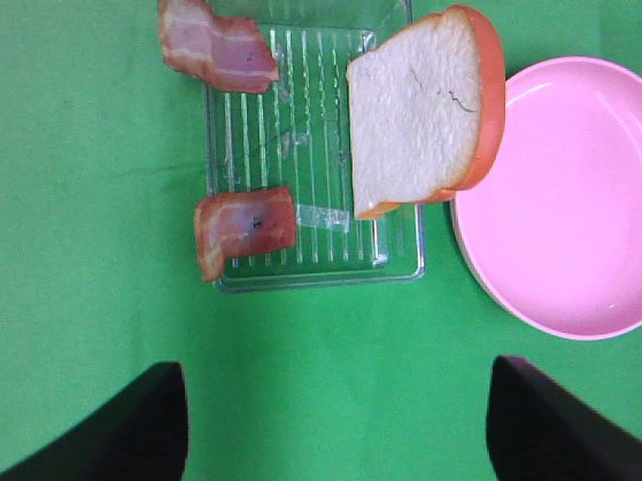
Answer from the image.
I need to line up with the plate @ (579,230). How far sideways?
19.4 cm right.

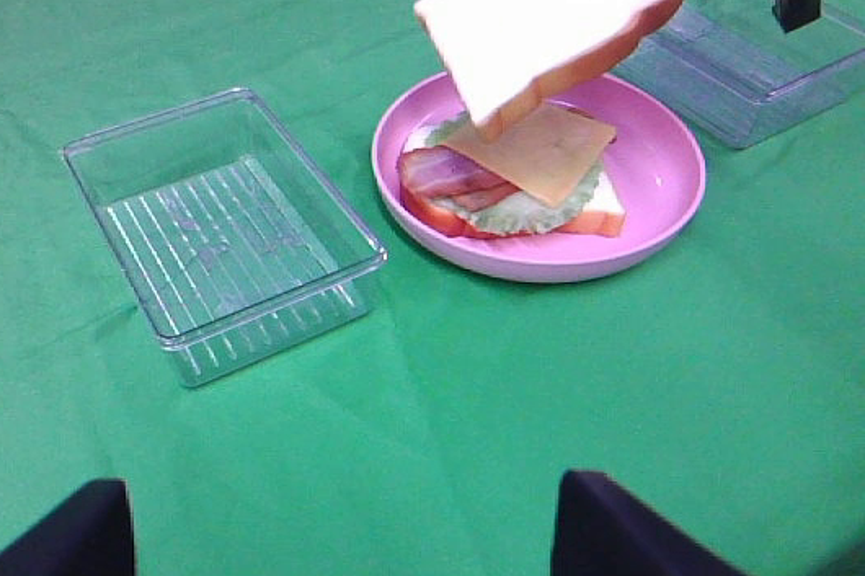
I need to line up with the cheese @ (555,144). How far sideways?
14.5 cm right.

